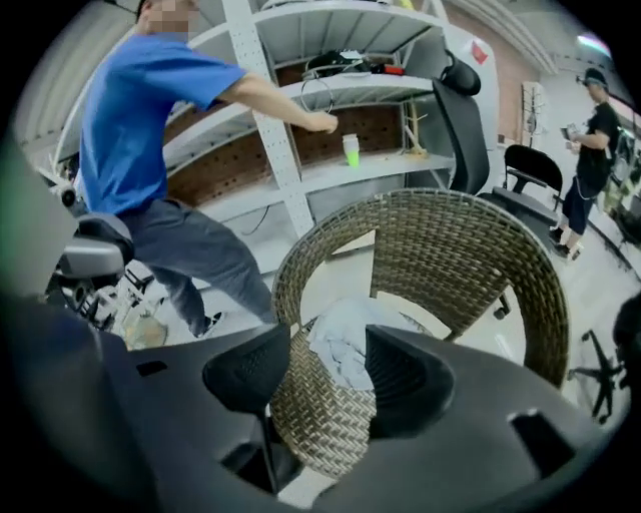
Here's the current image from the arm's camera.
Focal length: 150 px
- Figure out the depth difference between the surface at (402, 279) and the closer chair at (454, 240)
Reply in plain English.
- About 103 mm further away.
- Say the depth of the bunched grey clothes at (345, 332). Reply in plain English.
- 311 mm from the camera.
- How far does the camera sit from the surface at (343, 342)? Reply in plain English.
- Its depth is about 297 mm.
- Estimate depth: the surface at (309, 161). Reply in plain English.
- Roughly 1143 mm.
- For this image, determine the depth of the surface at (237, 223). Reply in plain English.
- Around 1300 mm.
